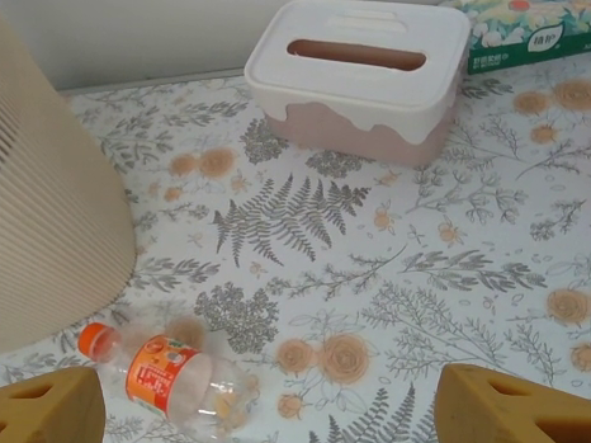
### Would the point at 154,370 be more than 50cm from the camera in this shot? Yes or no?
no

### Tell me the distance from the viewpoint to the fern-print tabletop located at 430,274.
42.8cm

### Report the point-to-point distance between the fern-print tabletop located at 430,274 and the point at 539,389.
35.3cm

